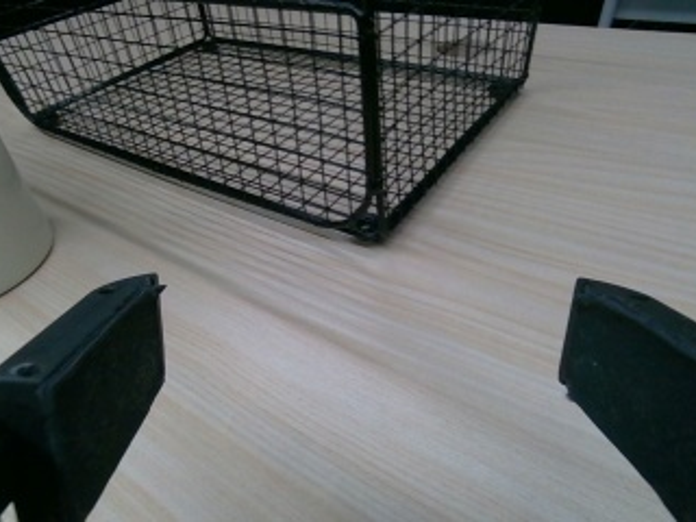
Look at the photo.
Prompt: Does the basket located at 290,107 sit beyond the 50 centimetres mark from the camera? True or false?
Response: false

